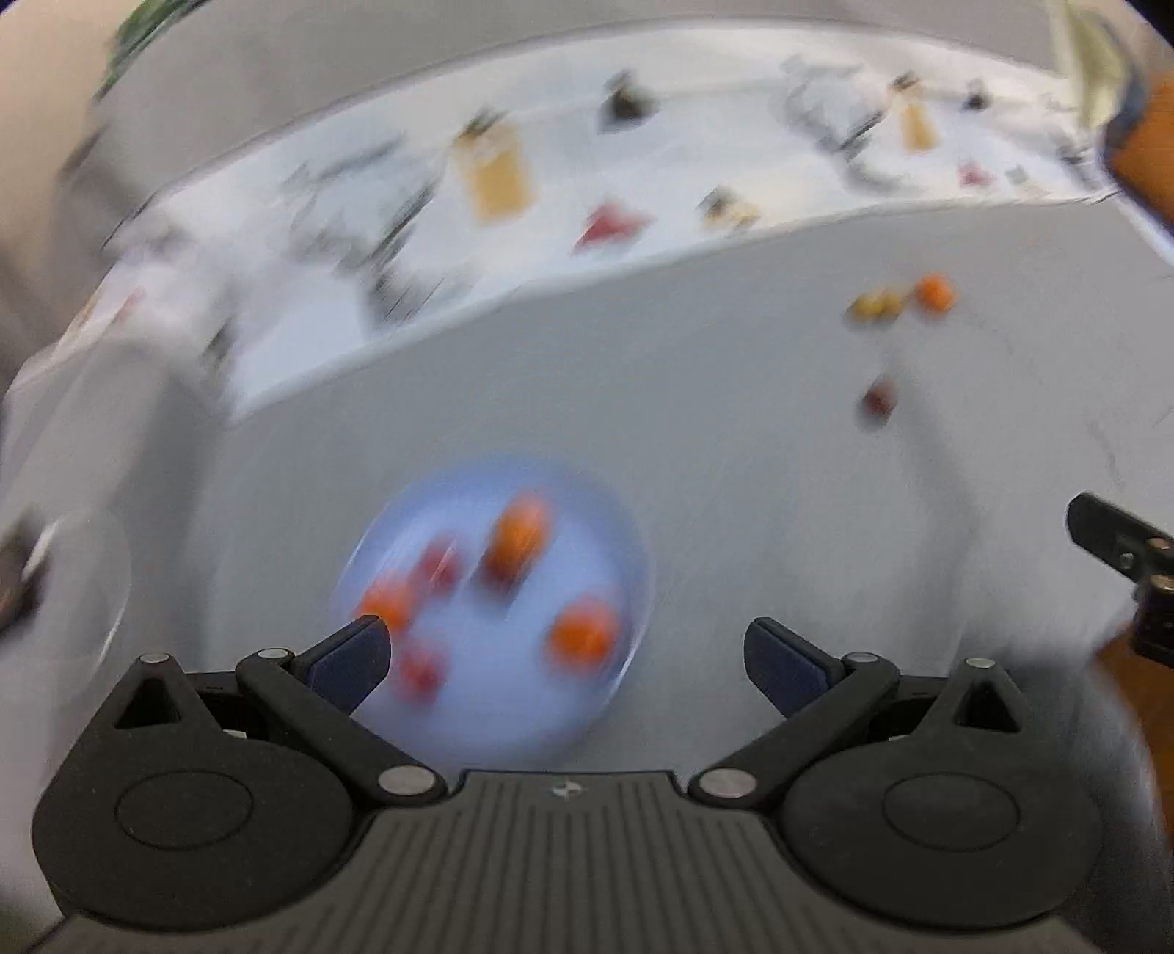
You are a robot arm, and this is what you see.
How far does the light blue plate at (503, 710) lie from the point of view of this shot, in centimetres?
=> ~30.1 centimetres.
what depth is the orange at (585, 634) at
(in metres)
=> ~0.299 metres.
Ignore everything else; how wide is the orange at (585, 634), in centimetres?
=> ~3.7 centimetres.
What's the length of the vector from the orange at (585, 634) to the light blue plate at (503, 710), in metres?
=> ~0.068 metres.
